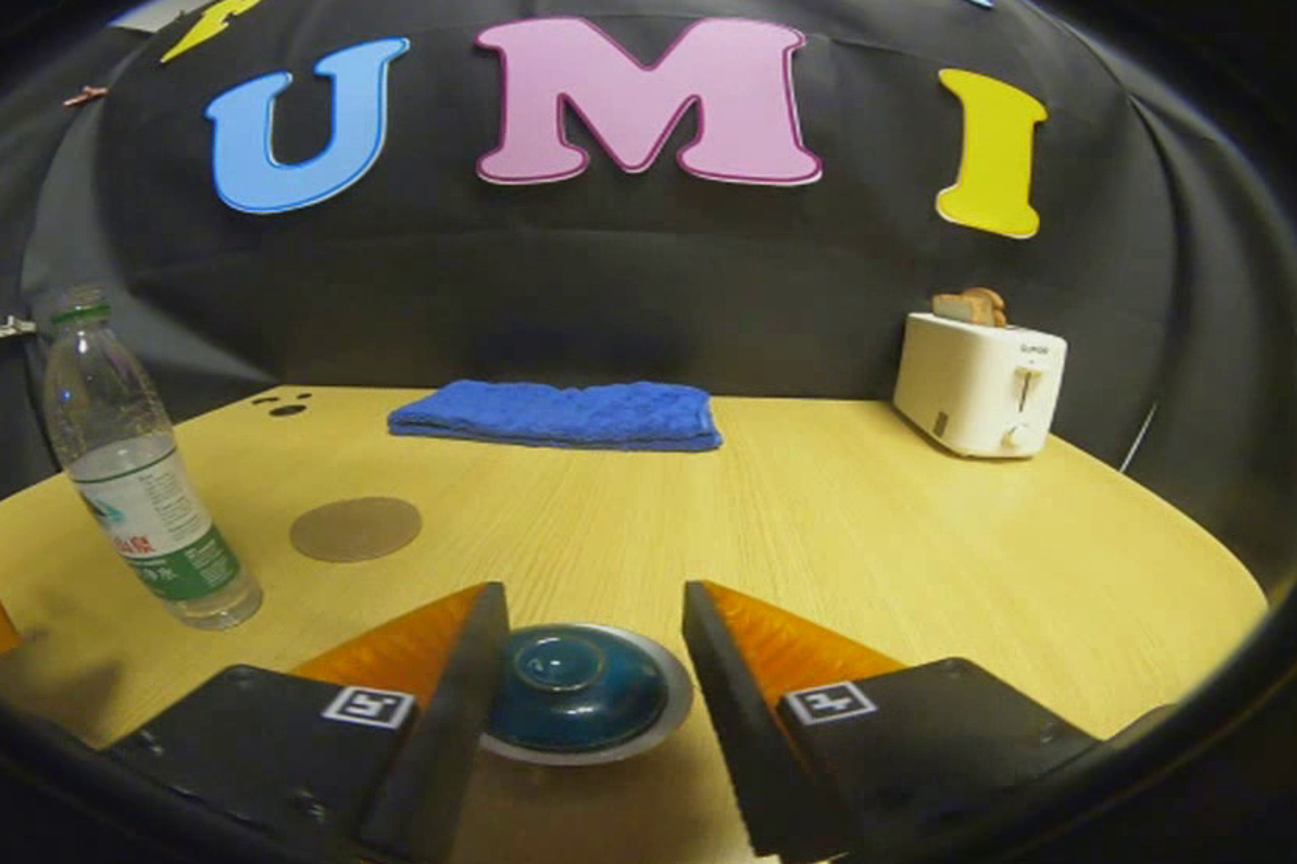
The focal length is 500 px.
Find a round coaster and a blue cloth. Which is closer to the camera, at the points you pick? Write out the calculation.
Round coaster: at (361, 527), depth ≈ 33.3 cm
Blue cloth: at (626, 417), depth ≈ 51.9 cm
Compare the depths: 33.3 < 51.9
Answer: round coaster
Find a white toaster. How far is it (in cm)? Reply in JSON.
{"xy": [982, 370], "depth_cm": 38.8}
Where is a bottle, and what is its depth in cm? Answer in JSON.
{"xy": [201, 582], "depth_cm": 18.9}
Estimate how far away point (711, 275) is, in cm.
56.4
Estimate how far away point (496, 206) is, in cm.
54.5
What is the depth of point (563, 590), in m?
0.28
